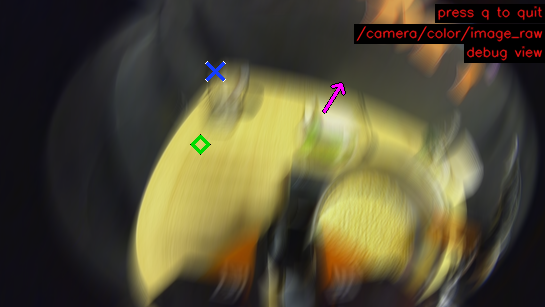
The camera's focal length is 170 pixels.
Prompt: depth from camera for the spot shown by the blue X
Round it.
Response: 59 centimeters

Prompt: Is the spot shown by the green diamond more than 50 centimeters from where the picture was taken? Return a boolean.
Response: false

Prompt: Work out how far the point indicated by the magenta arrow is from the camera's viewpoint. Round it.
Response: 52 centimeters

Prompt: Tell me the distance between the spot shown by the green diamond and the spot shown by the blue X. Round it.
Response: 47 centimeters

